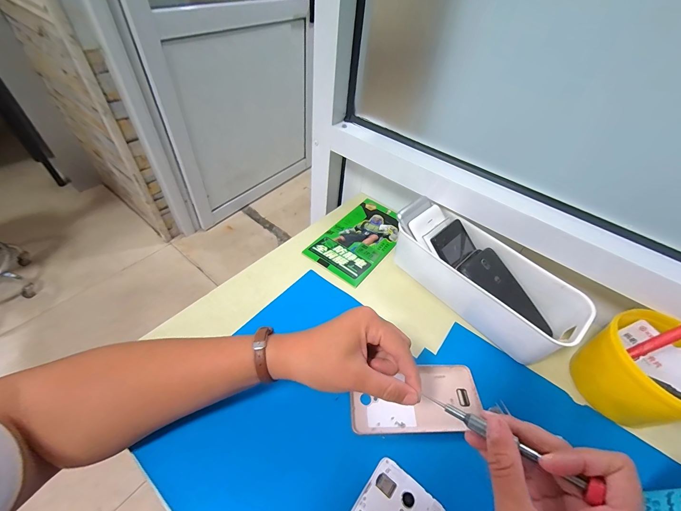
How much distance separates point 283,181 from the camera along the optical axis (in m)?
1.72

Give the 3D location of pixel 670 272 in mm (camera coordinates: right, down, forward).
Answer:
(388, 20, 346)

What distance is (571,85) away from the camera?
24.85 inches

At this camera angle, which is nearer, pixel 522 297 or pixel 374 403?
pixel 374 403

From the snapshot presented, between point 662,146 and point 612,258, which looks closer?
point 612,258

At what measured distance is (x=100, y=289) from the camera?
1.23 meters

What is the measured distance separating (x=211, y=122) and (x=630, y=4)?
1.35 m

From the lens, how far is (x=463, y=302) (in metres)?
0.42

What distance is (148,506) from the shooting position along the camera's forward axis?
81.5cm

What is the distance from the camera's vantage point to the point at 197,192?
1.39 m

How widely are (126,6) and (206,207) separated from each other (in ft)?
2.50

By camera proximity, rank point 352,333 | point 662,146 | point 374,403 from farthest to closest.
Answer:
point 662,146 → point 374,403 → point 352,333

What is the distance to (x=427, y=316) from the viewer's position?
418 millimetres

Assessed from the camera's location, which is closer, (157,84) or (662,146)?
(662,146)

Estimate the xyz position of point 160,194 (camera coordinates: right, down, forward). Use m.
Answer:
(-0.798, -0.269, 1.305)

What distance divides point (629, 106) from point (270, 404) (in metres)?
0.86

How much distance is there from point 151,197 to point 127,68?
494 mm

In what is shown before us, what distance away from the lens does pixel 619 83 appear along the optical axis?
595 mm

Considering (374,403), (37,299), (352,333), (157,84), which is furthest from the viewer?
(37,299)

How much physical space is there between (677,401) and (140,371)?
1.607 ft

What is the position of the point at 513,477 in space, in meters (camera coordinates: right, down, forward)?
(0.112, 0.145, 0.191)

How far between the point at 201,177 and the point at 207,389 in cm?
132.6

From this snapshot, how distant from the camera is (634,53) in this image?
56.9cm
